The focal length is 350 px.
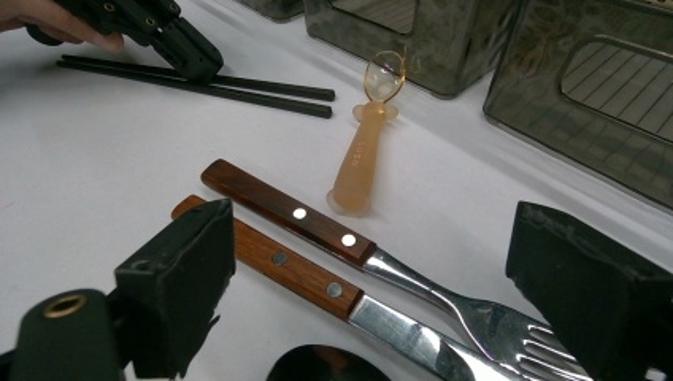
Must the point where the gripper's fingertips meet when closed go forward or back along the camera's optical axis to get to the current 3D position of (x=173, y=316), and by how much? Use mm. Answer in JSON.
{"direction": "back", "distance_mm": 52}

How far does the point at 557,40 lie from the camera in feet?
0.51

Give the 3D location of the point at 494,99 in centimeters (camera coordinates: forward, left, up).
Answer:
(19.7, -9.1, 5.2)

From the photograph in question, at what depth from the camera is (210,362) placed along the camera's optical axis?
0.413 ft

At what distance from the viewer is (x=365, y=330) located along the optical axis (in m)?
0.13

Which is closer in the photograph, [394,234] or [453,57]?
[394,234]

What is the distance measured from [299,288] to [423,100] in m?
0.15

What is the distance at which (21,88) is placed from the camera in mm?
265

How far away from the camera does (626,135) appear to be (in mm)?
156

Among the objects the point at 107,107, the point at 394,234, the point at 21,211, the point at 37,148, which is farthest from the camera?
the point at 107,107

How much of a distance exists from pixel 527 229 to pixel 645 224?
117mm

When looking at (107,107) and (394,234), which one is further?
(107,107)

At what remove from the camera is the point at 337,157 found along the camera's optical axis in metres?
0.19

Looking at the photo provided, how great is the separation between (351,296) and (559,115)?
0.14 metres

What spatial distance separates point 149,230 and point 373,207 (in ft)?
0.36

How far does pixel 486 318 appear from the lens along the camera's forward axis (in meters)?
0.13

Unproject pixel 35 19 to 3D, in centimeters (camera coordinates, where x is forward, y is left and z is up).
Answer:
(23.3, 20.4, 11.6)

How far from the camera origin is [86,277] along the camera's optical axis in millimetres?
152

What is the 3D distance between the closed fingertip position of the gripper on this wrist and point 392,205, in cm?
6.1

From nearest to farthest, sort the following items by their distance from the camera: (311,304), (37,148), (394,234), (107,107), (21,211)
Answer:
(311,304) → (394,234) → (21,211) → (37,148) → (107,107)

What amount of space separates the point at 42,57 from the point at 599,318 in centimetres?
40.6

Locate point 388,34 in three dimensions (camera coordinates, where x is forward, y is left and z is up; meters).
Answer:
(0.228, -0.034, 0.104)

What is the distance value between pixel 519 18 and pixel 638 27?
0.05m

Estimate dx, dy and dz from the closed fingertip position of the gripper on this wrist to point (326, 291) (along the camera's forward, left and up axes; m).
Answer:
(0.021, 0.013, -0.032)

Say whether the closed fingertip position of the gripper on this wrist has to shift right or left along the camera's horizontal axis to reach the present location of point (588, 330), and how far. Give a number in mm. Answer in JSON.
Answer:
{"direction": "right", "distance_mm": 41}

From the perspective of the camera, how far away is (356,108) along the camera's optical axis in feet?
0.70

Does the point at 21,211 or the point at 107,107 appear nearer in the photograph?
the point at 21,211
